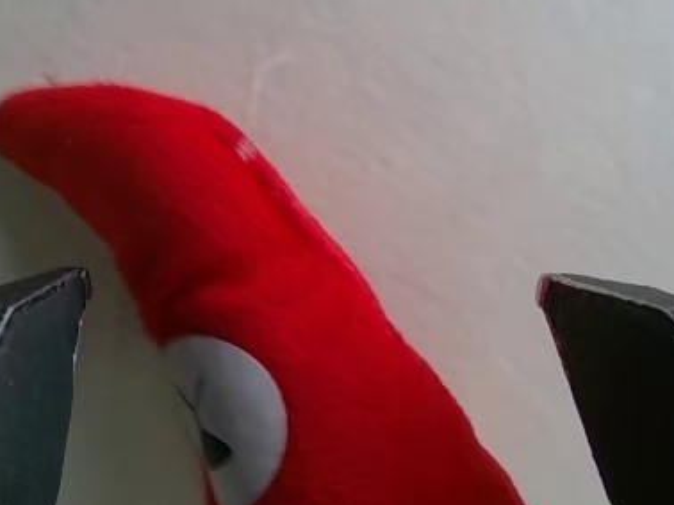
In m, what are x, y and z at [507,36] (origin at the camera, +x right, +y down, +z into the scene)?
(0.033, -0.042, 0.140)

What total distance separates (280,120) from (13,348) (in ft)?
0.240

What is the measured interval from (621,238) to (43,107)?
11.1 centimetres

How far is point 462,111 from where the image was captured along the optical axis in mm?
138

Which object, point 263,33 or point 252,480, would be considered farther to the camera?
point 263,33

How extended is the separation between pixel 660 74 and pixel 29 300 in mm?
126

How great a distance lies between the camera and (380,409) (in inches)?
4.14

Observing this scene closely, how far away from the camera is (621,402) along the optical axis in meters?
0.090

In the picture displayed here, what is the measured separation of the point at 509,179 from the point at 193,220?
6.5cm

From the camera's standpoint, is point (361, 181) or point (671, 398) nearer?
point (671, 398)

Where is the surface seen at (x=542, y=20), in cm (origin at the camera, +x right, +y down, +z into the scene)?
(4.0, -4.6, 14.1)

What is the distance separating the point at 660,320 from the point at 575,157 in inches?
2.61

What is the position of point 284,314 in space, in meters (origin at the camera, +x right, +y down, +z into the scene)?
(-0.008, 0.009, 0.102)

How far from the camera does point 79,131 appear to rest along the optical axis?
0.370ft

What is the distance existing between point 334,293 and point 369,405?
0.017 m

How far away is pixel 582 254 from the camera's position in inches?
5.55

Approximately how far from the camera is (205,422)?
105mm

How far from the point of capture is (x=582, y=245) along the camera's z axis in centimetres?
14.1

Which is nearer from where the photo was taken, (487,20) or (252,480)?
(252,480)

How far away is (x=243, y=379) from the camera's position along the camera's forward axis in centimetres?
10.2

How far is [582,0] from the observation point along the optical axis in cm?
14.2
